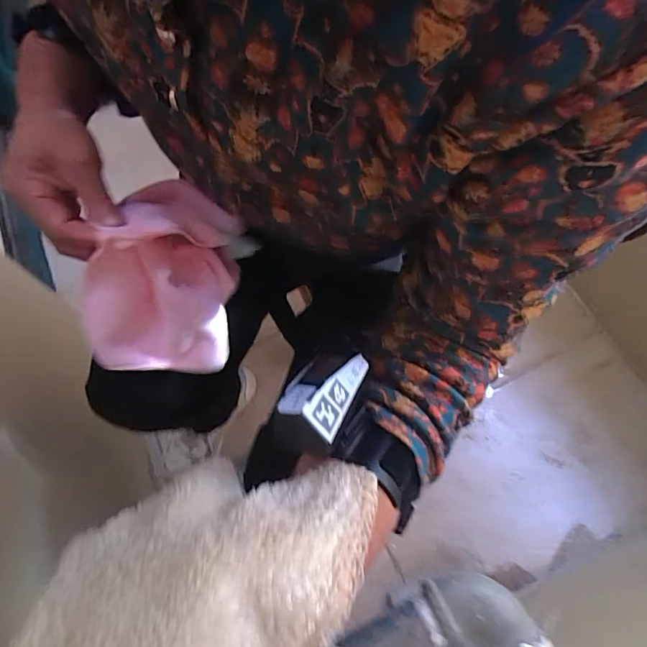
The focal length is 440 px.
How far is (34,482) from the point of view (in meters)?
0.471

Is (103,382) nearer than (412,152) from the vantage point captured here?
No

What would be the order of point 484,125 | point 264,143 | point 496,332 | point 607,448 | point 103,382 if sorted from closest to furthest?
point 484,125 → point 264,143 → point 496,332 → point 103,382 → point 607,448

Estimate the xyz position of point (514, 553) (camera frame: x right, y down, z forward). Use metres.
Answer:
(0.321, 0.387, 0.735)

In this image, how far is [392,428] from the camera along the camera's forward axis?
0.247m

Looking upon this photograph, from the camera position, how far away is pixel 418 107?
0.166 metres

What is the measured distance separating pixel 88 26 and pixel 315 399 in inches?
9.08

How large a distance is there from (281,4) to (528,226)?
13.4cm

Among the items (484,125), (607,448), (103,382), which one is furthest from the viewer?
(607,448)

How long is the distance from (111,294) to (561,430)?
0.798 m

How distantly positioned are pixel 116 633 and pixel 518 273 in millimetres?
220

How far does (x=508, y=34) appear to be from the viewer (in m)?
0.151

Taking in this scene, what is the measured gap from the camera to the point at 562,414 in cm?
82.7

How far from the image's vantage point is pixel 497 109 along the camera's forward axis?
0.152 metres

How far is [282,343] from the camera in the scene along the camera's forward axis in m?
0.871

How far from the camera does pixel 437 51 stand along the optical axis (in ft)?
0.479

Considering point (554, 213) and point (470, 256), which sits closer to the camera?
point (554, 213)

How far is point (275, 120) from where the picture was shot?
191 mm

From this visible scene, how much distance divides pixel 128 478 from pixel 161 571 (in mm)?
638

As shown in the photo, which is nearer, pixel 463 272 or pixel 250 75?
pixel 250 75

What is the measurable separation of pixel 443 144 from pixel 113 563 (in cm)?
20.4

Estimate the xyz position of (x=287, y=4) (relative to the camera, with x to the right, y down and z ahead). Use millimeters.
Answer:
(-13, -113, 155)

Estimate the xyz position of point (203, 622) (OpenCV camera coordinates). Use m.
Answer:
(-0.039, 0.098, 0.143)
